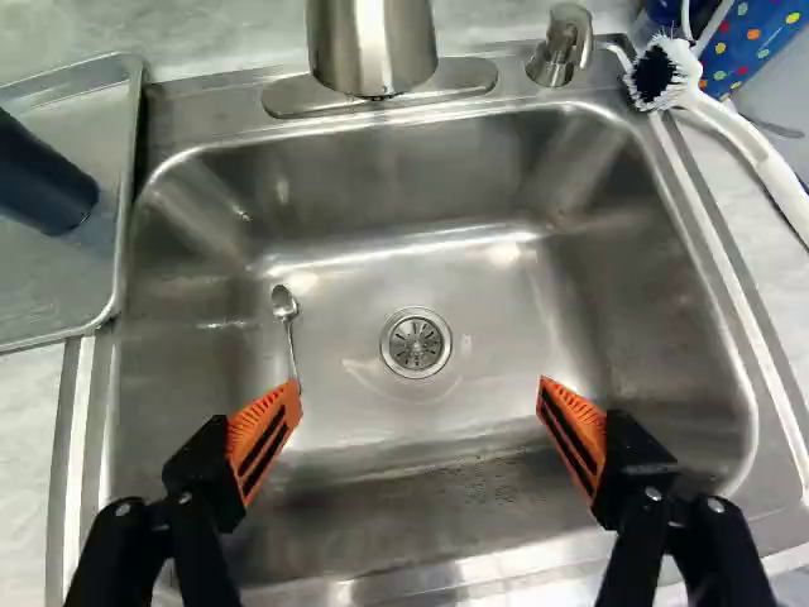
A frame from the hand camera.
8 centimeters: is the drain wider than that? Write 1 for yes and 0 for no.
Answer: 1
Say which is nearer to the lens: the faucet at (565,49) or the drain.
Answer: Looks like the faucet.
